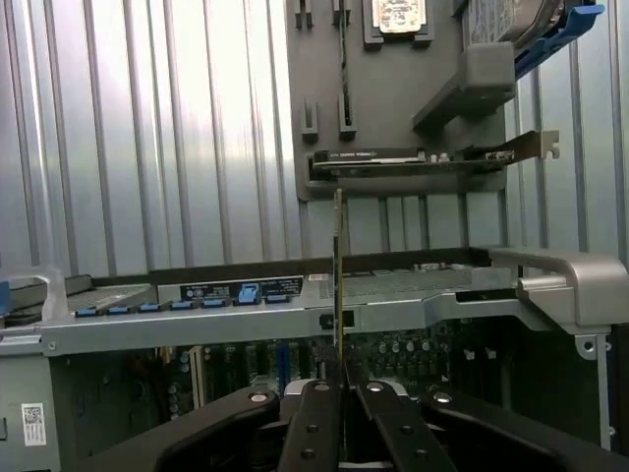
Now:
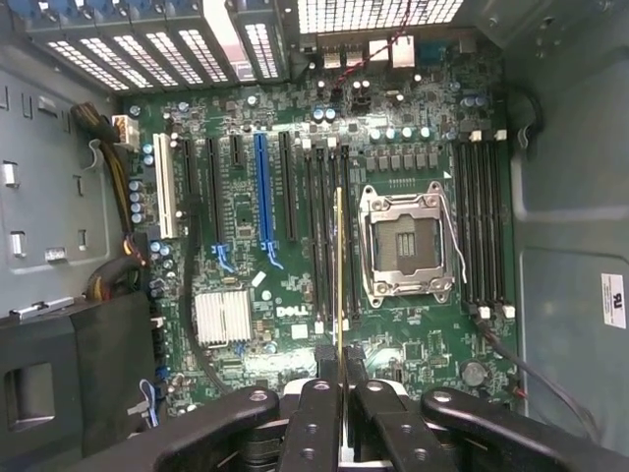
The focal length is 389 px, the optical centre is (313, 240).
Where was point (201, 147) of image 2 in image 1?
[231, 354]
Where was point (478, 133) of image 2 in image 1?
[471, 353]
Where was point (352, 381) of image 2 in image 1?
on the gripper
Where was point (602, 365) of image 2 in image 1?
out of view
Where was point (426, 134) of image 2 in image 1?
[426, 347]
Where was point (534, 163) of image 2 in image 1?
[520, 379]
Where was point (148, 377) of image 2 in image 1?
out of view
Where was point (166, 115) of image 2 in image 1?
hidden
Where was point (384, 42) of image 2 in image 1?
hidden
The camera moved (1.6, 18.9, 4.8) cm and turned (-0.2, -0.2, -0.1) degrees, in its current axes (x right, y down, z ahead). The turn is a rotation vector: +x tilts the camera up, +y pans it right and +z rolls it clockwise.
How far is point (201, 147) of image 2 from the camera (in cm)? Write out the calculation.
In image 1: (231, 354)
Lens distortion: small
Corrected for the turn = (231, 354) rotated by (0.2, 0.2, 0.1) degrees = (232, 352)
Shift in y = 352 - 147 = 205 px
Pixels from centre = 352 - 240 = 112 px
Depth = (focal length × move down - pixels from centre × move ahead) / shift = (389 × 18.9 - 112 × 4.8) / 205 = (7352.1 - 537.6) / 205 = 6814.5 / 205 = 33.2 cm
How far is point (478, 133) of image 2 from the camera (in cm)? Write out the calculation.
In image 1: (471, 353)
Lens distortion: small
Corrected for the turn = (471, 353) rotated by (0.2, 0.2, 0.1) degrees = (472, 352)
Shift in y = 352 - 133 = 219 px
Pixels from centre = 352 - 240 = 112 px
Depth = (focal length × move down - pixels from centre × move ahead) / shift = (389 × 18.9 - 112 × 4.8) / 219 = (7352.1 - 537.6) / 219 = 6814.5 / 219 = 31.1 cm
